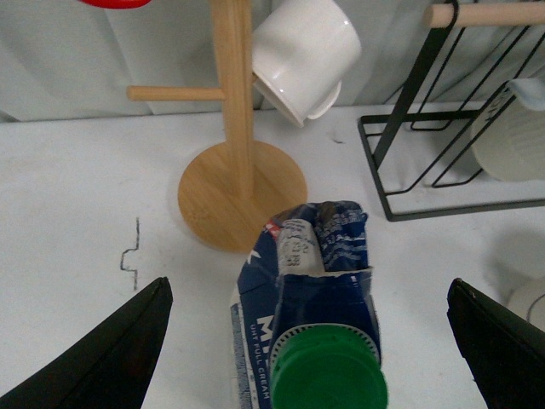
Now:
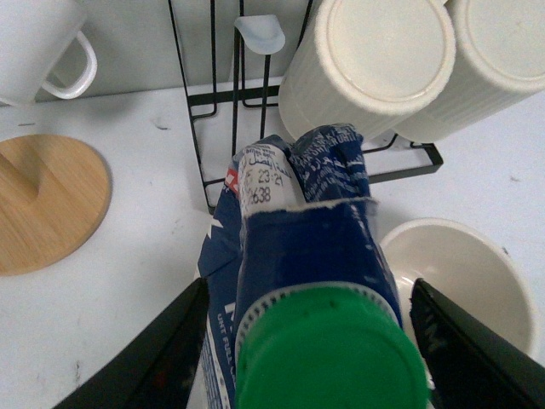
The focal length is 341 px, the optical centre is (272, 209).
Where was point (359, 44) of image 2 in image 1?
out of view
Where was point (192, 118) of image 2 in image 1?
[366, 134]
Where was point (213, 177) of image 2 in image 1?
[390, 189]
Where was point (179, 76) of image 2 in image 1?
[354, 98]
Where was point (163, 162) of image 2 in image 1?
[343, 171]
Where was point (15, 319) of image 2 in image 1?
hidden
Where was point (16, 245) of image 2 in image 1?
[245, 231]
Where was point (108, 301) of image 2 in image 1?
hidden
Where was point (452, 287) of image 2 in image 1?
out of view
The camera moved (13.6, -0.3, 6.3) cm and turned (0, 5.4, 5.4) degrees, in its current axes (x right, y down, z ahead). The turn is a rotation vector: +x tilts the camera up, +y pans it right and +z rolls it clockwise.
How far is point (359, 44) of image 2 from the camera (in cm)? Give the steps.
Same point in image 1: out of view, so can't triangulate
Depth ≈ 16.2 cm
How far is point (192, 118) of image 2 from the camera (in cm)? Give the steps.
Same point in image 1: (366, 134)
Lens distortion: small
With the camera's turn undone = (366, 134) rotated by (0, -5.4, -5.4) degrees = (325, 129)
Parallax in x = 325 - 192 = 133 px
Pixels from centre = 325 - 272 = 53 px
Depth = (focal length * move right - pixels from centre * move ahead) / parallax = (341 * 13.6 - 53 * 6.3) / 133 = (4637.6 - 333.9) / 133 = 4303.7 / 133 = 32.4 cm
